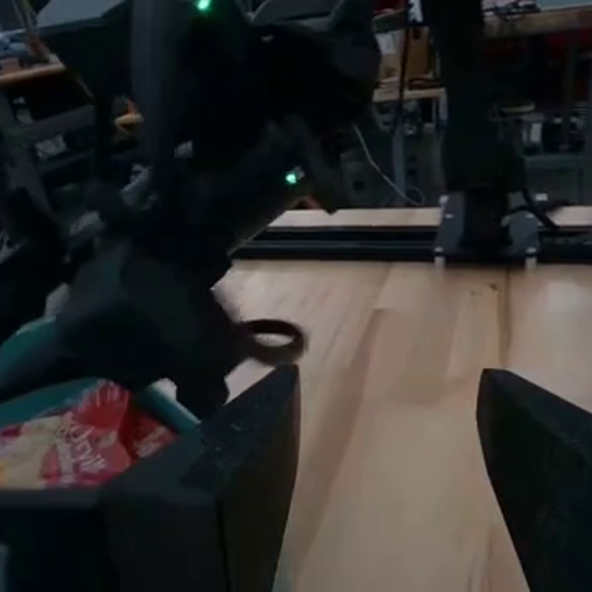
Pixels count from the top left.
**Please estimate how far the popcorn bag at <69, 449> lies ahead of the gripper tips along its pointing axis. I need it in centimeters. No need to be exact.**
Approx. 16 centimetres.

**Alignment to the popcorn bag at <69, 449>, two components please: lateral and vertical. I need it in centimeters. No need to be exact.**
Left: 17 centimetres, then down: 13 centimetres.

